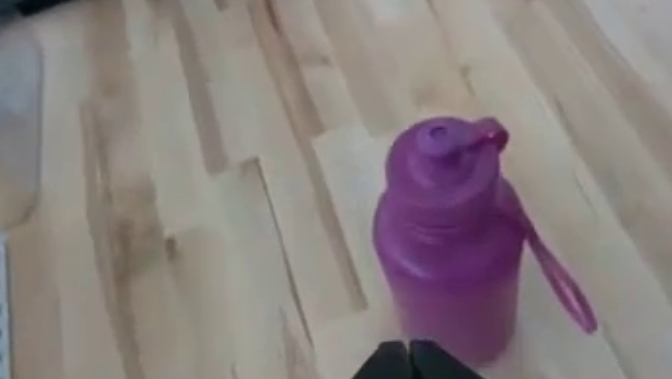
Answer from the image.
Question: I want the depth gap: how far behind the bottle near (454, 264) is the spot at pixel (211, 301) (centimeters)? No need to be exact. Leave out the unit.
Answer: 18

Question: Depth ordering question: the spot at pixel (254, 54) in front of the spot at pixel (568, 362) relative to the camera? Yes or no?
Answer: no

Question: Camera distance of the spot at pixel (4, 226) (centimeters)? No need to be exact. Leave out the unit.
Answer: 53

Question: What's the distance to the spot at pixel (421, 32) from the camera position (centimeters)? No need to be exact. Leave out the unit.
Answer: 55

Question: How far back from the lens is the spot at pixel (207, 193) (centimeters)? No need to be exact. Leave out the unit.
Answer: 50

